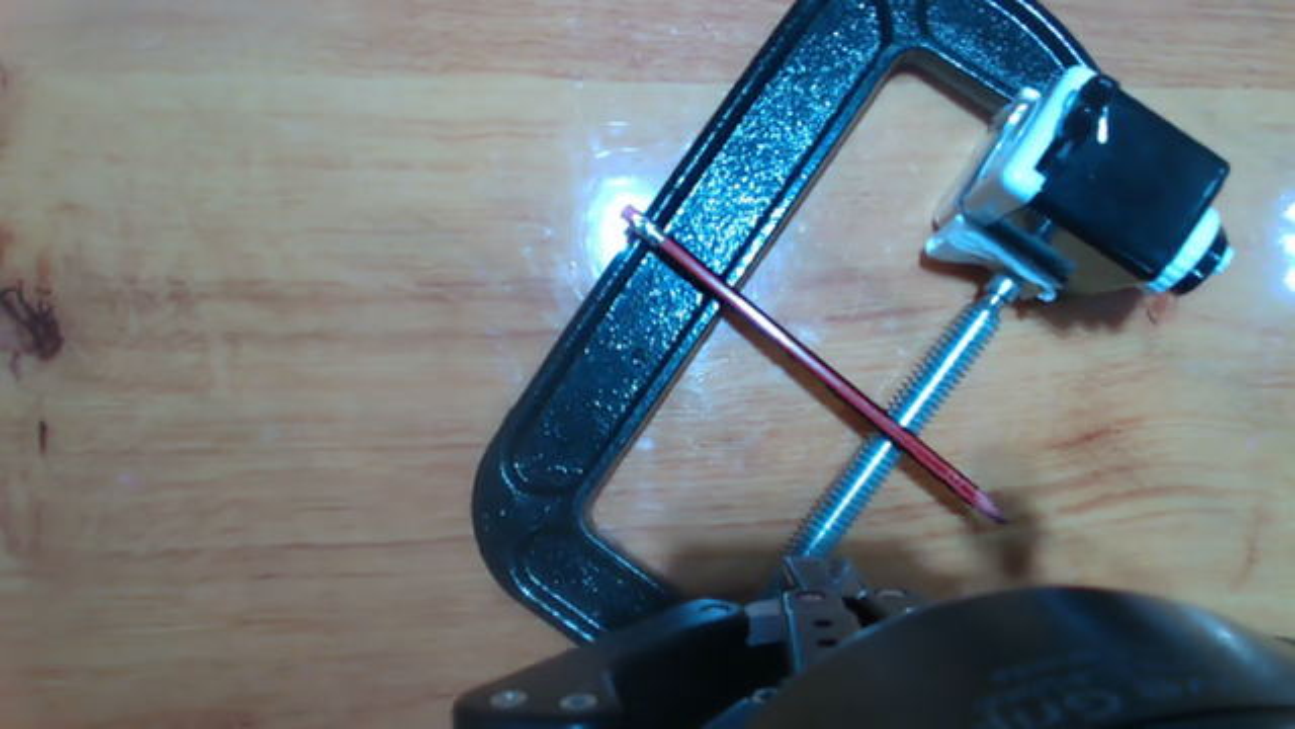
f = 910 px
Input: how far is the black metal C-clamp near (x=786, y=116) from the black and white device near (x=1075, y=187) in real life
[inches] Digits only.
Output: 4.5
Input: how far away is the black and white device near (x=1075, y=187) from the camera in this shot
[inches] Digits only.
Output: 10.8
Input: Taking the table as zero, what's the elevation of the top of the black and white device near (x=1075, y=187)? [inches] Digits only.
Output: 3.6
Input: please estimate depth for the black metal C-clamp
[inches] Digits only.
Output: 13.7
